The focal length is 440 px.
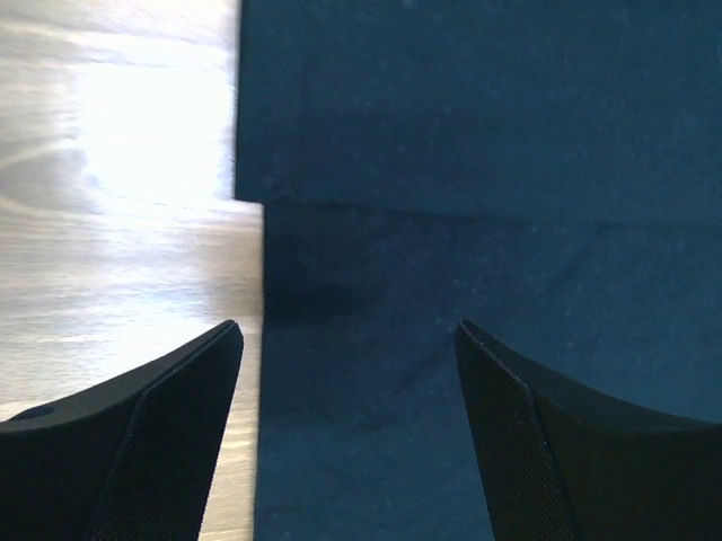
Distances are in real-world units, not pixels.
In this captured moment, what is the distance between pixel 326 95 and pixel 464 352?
0.114 m

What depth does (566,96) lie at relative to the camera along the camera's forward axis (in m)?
0.194

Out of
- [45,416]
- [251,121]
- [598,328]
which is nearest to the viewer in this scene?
[45,416]

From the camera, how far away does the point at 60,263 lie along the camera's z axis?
175 mm

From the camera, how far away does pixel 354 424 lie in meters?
0.217

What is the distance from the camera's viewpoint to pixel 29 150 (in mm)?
163

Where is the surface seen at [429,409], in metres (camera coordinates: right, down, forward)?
(0.033, 0.067, 0.223)

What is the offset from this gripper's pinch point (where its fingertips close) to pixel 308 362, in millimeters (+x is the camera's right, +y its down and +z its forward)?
(-20, 23, 55)

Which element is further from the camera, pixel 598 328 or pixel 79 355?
pixel 598 328

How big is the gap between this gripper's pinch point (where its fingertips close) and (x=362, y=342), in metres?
0.060

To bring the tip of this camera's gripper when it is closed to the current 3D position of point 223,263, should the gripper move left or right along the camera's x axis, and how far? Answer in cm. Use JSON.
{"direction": "left", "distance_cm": 5.4}

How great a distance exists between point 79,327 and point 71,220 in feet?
0.147

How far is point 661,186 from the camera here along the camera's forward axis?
0.707 feet

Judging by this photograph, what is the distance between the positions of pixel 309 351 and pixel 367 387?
3.4cm

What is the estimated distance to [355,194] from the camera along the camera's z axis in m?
0.189

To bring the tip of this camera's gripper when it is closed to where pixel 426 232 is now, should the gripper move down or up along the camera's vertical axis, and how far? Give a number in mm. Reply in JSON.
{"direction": "up", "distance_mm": 36}

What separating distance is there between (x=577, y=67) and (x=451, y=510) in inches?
9.07

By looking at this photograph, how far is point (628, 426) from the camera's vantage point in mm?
61

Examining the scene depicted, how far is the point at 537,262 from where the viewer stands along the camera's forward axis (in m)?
0.214

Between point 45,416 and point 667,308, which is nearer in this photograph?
point 45,416

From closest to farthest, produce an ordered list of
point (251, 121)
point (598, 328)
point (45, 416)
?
point (45, 416), point (251, 121), point (598, 328)

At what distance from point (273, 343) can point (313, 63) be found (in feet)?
0.389

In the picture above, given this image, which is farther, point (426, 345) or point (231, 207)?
point (426, 345)

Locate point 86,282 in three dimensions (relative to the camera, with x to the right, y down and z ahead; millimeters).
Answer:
(-113, 2, 179)

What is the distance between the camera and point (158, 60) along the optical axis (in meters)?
0.164

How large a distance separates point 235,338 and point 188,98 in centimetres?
9.6

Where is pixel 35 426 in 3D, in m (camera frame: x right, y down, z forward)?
(-0.047, 0.021, 0.062)
